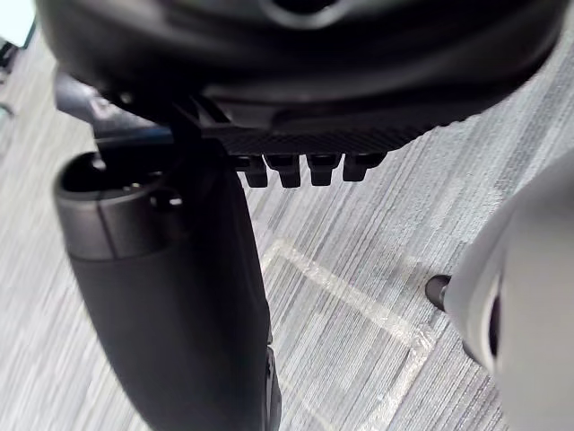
distance camera to point (317, 241):
25.3 in
distance camera to point (374, 313):
21.9 in
distance camera to point (86, 402):
35.1 in
distance camera to point (418, 292):
20.8 in
distance camera to point (512, 175):
19.3 in
distance camera to point (237, 377):
2.4 in
point (194, 369) depth:
2.1 in
dist point (194, 369) to point (86, 402):
48.5 in
